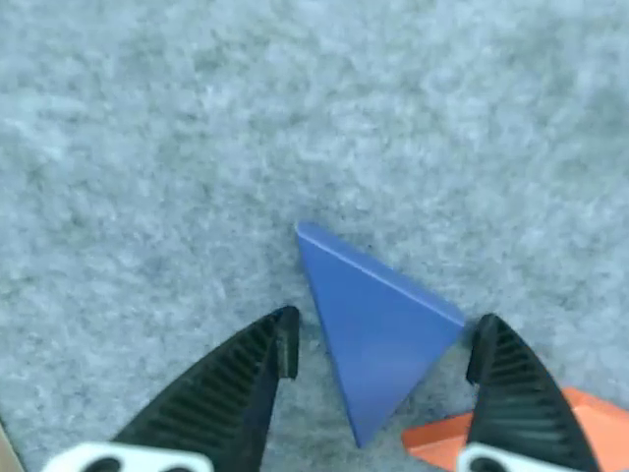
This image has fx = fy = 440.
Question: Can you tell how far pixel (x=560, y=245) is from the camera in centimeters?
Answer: roughly 10.5 cm

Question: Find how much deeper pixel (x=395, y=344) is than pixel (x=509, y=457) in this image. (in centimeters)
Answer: roughly 3.4 cm

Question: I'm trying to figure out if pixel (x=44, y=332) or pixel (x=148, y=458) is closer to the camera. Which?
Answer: pixel (x=148, y=458)

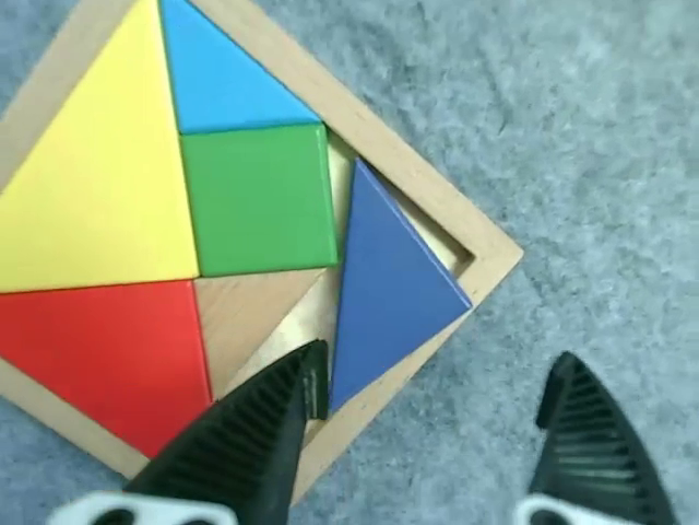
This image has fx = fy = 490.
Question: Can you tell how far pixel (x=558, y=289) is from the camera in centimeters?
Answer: roughly 14.1 cm

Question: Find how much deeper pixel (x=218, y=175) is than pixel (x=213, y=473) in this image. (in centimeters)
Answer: roughly 4.1 cm

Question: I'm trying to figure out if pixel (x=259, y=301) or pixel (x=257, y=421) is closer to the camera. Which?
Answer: pixel (x=257, y=421)

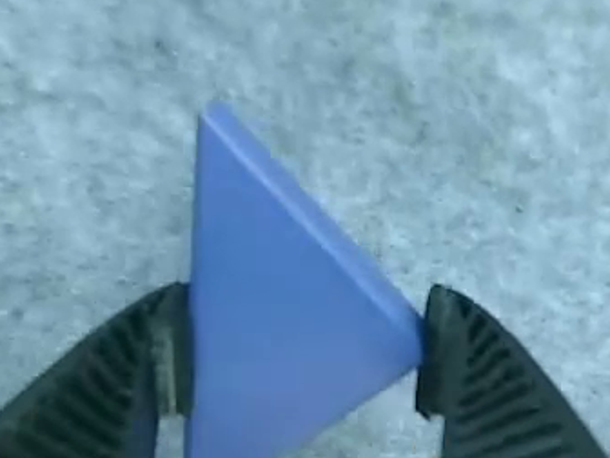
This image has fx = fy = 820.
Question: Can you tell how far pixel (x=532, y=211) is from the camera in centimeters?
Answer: roughly 15.3 cm

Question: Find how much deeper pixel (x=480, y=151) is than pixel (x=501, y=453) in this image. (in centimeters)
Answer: roughly 5.5 cm

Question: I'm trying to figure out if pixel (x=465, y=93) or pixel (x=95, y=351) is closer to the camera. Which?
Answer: pixel (x=95, y=351)

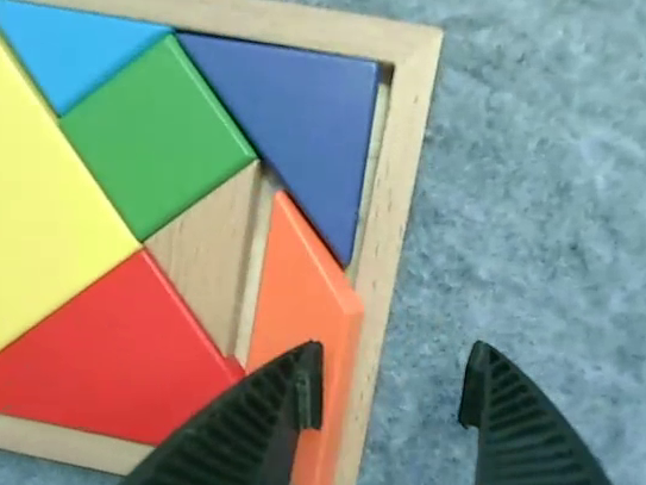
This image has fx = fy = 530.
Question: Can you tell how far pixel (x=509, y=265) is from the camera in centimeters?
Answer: roughly 12.8 cm

